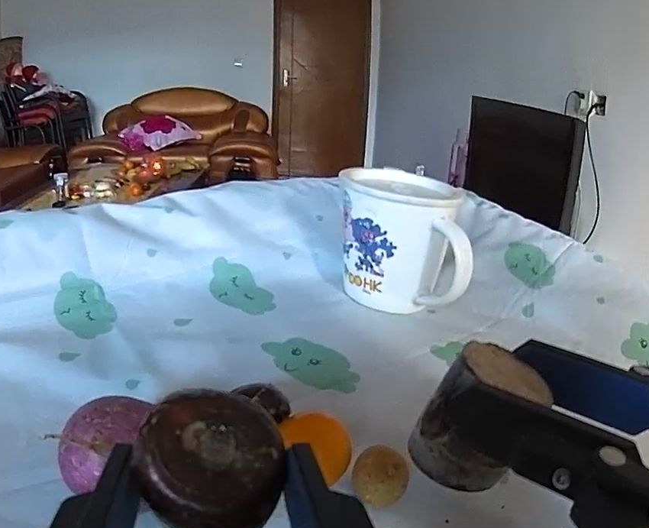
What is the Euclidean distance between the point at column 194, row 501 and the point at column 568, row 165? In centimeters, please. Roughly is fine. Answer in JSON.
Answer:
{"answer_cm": 149}
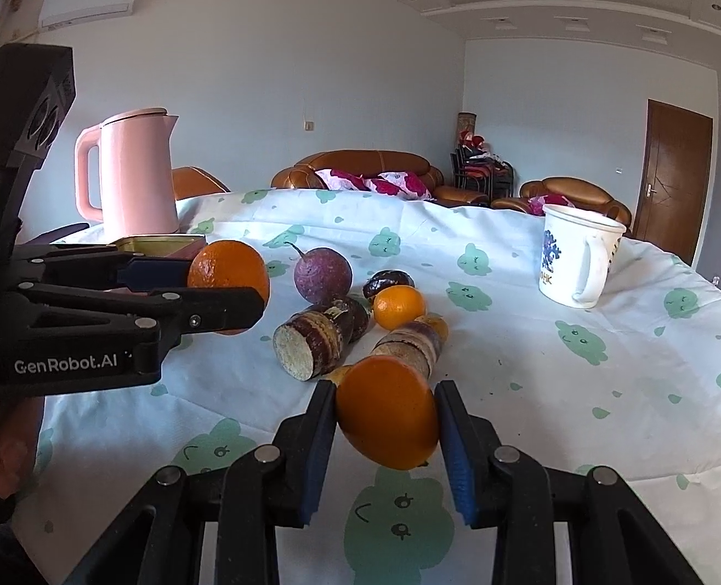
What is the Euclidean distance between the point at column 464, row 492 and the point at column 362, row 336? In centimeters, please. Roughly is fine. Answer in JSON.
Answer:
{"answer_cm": 18}
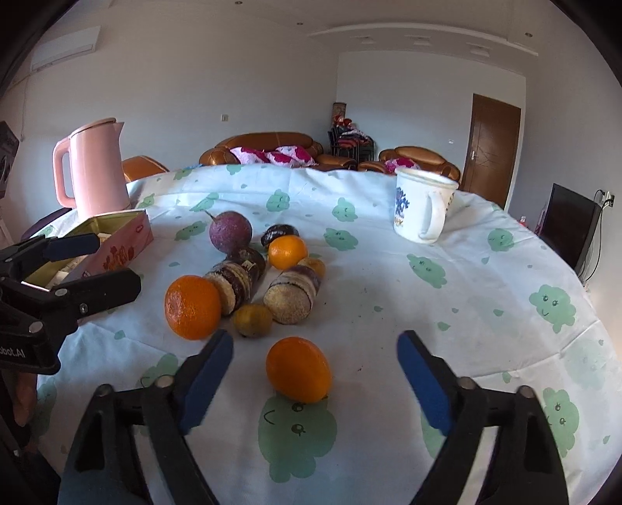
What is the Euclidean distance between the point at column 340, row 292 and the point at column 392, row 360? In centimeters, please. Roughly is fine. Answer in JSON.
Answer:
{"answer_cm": 8}
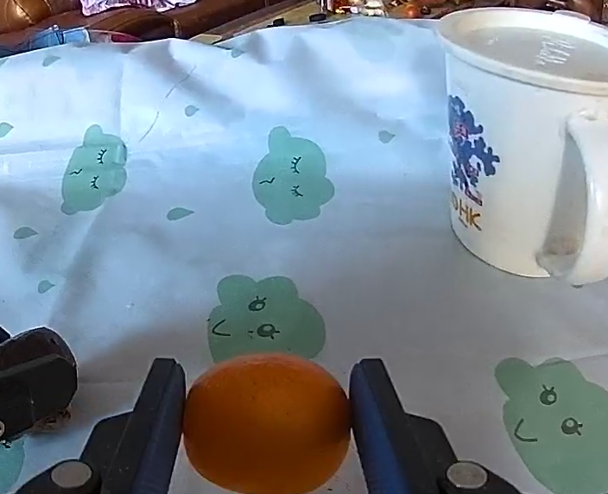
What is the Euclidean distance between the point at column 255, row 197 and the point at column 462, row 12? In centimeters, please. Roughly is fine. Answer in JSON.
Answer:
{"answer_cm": 14}
